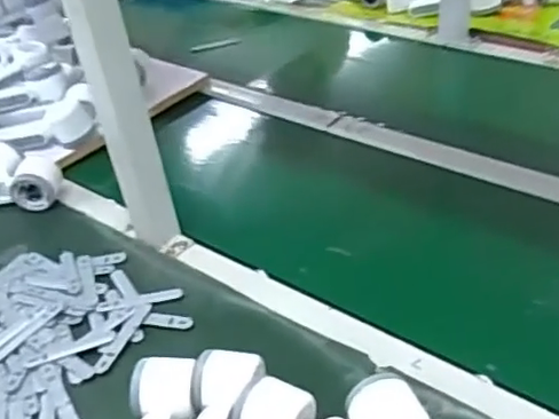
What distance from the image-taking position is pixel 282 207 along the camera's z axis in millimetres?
1132

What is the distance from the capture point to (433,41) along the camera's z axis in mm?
1263

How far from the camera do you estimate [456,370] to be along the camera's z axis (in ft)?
2.099

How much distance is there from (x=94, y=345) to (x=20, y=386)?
82 mm

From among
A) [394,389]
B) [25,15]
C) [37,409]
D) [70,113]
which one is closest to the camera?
[394,389]

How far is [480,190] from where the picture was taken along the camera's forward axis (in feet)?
3.448

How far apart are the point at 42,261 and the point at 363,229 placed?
1.686 ft

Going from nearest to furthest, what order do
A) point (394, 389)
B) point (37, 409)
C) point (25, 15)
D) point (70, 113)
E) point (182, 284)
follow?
point (394, 389) < point (37, 409) < point (182, 284) < point (70, 113) < point (25, 15)

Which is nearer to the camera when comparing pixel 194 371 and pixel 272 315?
pixel 194 371

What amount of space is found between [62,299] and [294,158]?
476mm

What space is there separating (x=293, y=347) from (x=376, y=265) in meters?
0.471

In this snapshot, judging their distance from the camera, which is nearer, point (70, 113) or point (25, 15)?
point (70, 113)

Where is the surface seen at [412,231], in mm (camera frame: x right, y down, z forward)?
(214, 37, 1107)

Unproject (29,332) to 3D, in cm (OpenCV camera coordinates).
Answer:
(-27.1, 13.4, 74.0)

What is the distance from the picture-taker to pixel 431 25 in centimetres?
131.3

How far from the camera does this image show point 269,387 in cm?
58.6

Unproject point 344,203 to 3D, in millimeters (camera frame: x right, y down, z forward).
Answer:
(106, -9, 1135)

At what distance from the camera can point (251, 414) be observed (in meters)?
0.575

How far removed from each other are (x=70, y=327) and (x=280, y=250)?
455 mm

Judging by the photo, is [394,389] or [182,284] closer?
[394,389]

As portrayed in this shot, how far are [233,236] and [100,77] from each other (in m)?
0.452

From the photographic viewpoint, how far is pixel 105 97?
73.7 centimetres

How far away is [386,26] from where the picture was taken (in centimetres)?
138.6
